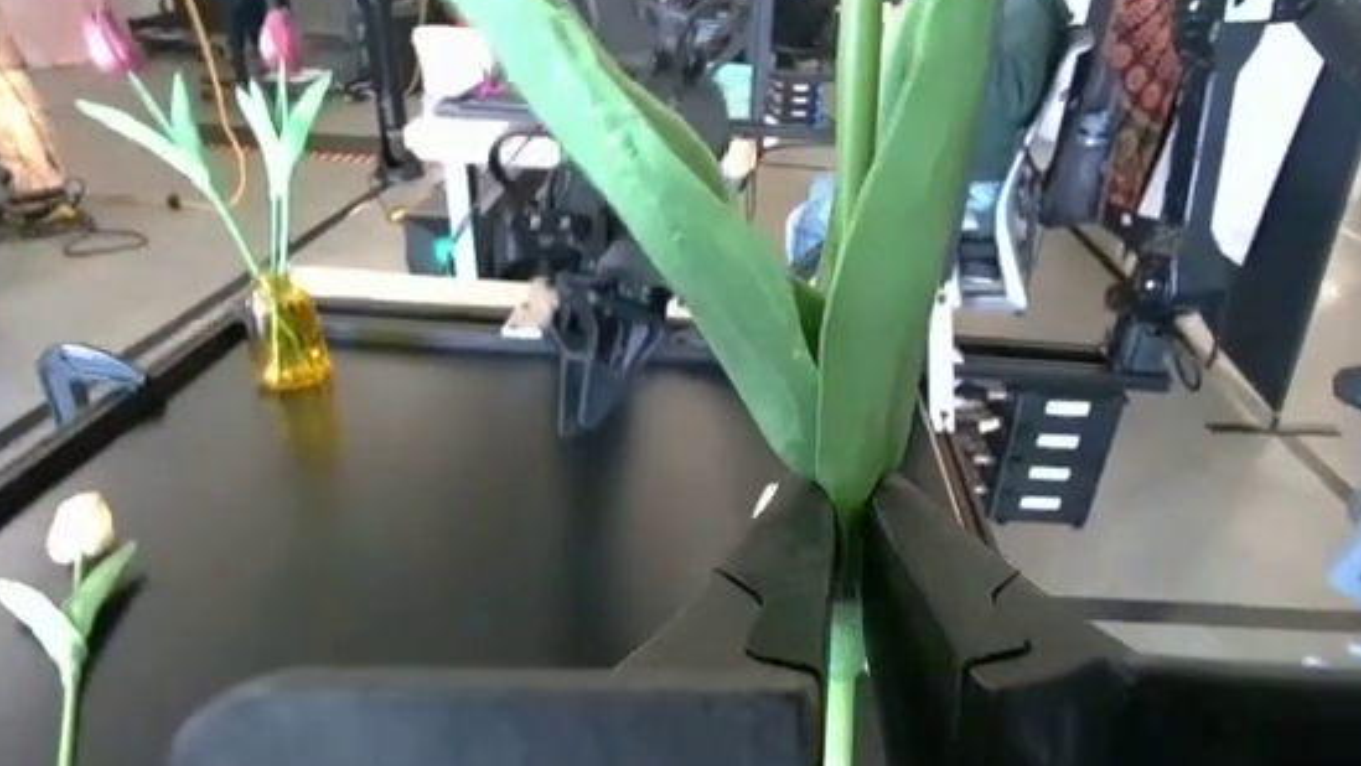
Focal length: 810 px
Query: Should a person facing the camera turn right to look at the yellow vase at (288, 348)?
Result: yes
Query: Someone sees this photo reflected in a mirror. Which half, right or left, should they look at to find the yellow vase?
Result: right
